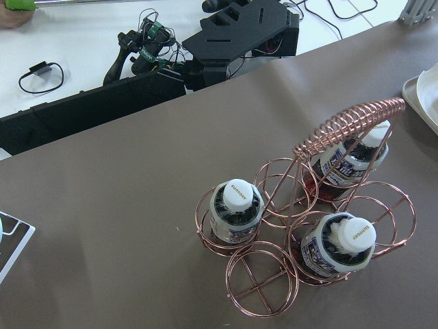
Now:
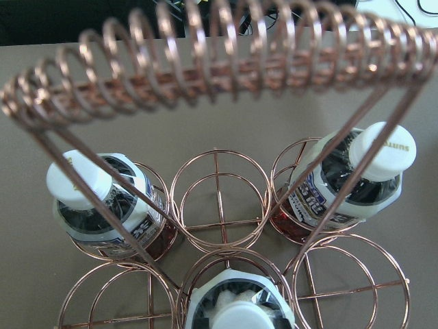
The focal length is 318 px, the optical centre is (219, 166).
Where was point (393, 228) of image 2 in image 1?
[382, 174]
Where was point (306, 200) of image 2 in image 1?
[339, 170]
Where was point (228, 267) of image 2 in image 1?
[293, 236]
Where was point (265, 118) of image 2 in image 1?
[273, 130]
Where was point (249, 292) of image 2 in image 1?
[343, 219]
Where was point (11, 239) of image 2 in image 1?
[135, 275]
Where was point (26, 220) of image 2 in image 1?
[139, 258]
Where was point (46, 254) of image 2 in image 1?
[166, 275]
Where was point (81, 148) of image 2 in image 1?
[289, 168]
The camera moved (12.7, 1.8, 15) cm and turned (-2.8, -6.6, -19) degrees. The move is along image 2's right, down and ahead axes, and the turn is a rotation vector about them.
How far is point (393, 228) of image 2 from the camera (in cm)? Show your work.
Match in image 1: (382, 174)
Lens distortion: small
Corrected for the turn = (382, 174) rotated by (2.8, 6.6, 19) degrees = (420, 221)
Shift in x = 420 − 393 = 27 px
Pixels from centre = 420 − 219 = 201 px
Depth = (focal length × move right − pixels from centre × move ahead) ÷ shift = (318 × 12.7 − 201 × 15) ÷ 27 = (4038.6 − 3015) ÷ 27 = 1023.6 ÷ 27 = 37.9 cm
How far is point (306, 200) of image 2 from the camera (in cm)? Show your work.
Match in image 1: (339, 170)
Lens distortion: small
Corrected for the turn = (339, 170) rotated by (2.8, 6.6, 19) degrees = (376, 202)
Shift in x = 376 − 306 = 70 px
Pixels from centre = 376 − 219 = 157 px
Depth = (focal length × move right − pixels from centre × move ahead) ÷ shift = (318 × 12.7 − 157 × 15) ÷ 70 = (4038.6 − 2355) ÷ 70 = 1683.6 ÷ 70 = 24.1 cm
